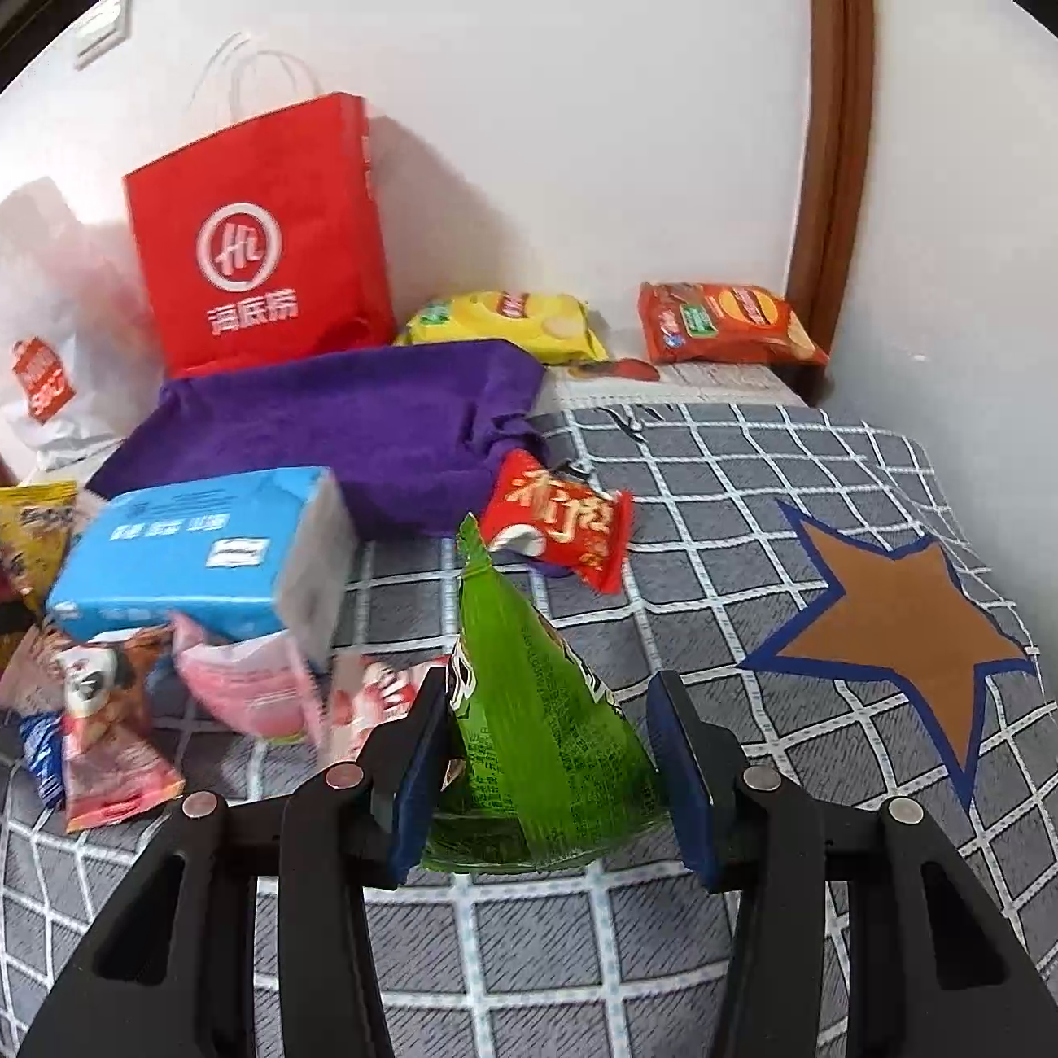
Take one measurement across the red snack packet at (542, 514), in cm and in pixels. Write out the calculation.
True size ≈ 6.8 cm
Edge pixels: (492, 495), (627, 548)
Apparent size = sqrt((627 - 492)^2 + (548 - 495)^2) = 145 px
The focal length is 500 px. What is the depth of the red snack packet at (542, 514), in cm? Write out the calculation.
Depth = focal length * true size / apparent size = 500 * 6.8 / 145 = 23.4 cm
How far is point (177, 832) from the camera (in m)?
0.05
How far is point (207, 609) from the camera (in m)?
0.16
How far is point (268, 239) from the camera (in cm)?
30.9
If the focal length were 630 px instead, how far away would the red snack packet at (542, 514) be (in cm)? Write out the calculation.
Depth = focal length * true size / apparent size = 630 * 6.8 / 145 = 29.5 cm
